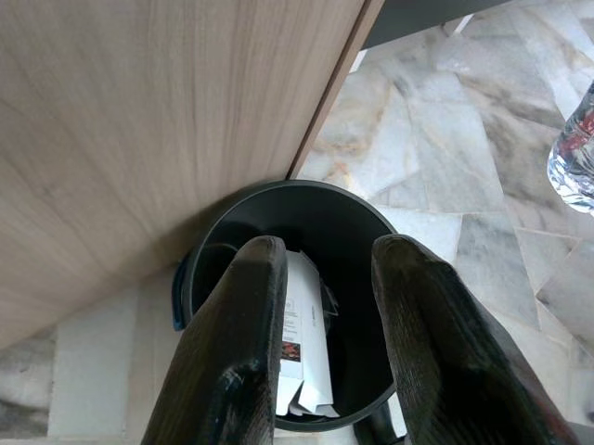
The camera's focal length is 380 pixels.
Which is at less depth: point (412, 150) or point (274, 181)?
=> Out of point (412, 150) and point (274, 181), closest to the camera is point (274, 181).
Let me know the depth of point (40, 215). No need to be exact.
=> The distance from the camera to point (40, 215) is 267mm.
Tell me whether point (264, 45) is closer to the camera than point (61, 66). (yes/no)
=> No
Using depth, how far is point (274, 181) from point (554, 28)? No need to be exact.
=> The Euclidean distance from point (274, 181) to point (554, 28) measures 1315mm.
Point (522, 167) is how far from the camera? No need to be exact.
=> In this image, the depth of point (522, 167) is roughly 1012mm.
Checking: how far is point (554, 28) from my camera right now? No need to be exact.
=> From the viewpoint of this photo, point (554, 28) is 1274mm away.
